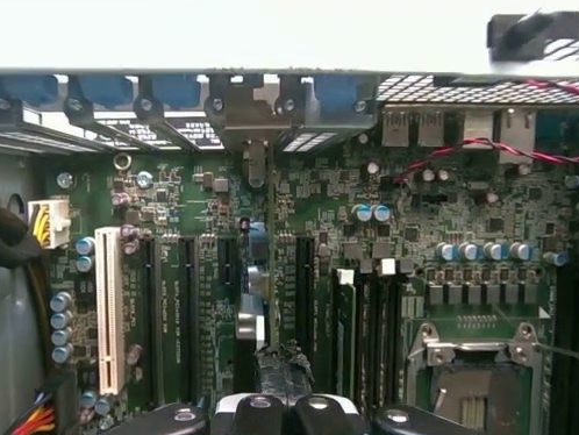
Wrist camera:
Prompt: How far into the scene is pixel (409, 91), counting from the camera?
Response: That's 18.9 centimeters.

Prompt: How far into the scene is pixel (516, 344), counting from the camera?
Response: That's 25.5 centimeters.

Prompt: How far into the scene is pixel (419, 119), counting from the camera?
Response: That's 23.3 centimeters.

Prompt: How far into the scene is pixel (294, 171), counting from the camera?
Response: That's 24.2 centimeters.

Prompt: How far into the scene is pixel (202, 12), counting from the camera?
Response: That's 8.9 centimeters.

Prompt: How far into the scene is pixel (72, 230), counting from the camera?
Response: That's 23.3 centimeters.

